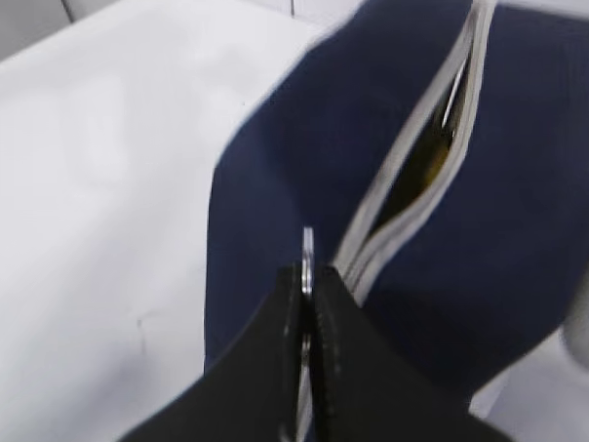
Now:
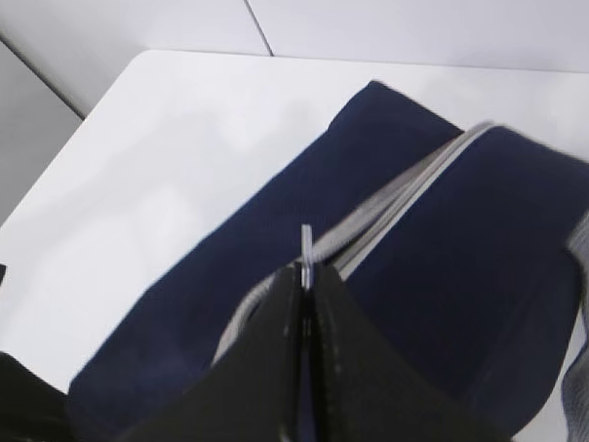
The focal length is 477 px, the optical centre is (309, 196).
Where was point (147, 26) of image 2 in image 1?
out of view
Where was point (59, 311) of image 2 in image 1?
[16, 164]
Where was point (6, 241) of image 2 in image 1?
out of view
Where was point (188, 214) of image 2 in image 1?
[176, 120]
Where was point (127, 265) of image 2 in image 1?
[100, 144]
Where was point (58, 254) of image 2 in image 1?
[33, 118]
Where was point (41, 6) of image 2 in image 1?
out of view
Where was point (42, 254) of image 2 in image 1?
[15, 114]
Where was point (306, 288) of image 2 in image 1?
on the gripper
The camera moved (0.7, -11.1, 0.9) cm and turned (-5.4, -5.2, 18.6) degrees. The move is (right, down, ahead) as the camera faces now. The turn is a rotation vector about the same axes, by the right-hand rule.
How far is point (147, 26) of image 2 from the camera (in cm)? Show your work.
In image 1: out of view, so can't triangulate
Depth: about 71.1 cm
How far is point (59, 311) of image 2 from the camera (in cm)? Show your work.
In image 1: (16, 164)
Lens distortion: small
Corrected for the turn = (16, 164) rotated by (5.4, 5.2, -18.6) degrees = (69, 206)
Disparity in y = 206 - 311 = -105 px
Pixels from centre = 206 - 196 = 10 px
Depth = (focal length * move down - pixels from centre * move ahead) / disparity = (477 * (-11.1) - 10 * 0.9) / (-105) = (-5294.7 - 9) / (-105) = -5303.7 / (-105) = 50.5 cm
